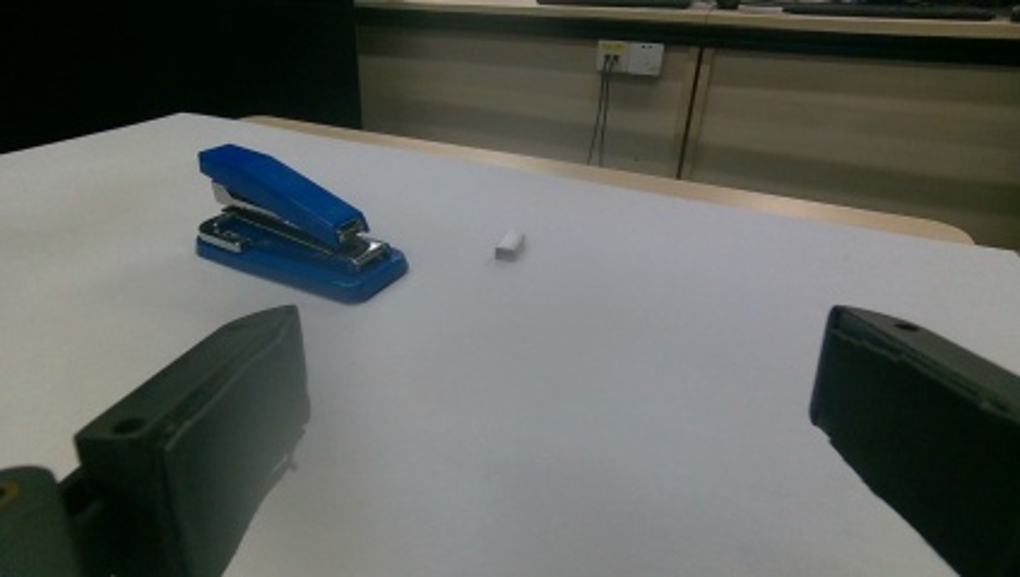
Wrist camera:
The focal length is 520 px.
Width of the blue stapler please. I need it in cm.
around 5.8 centimetres
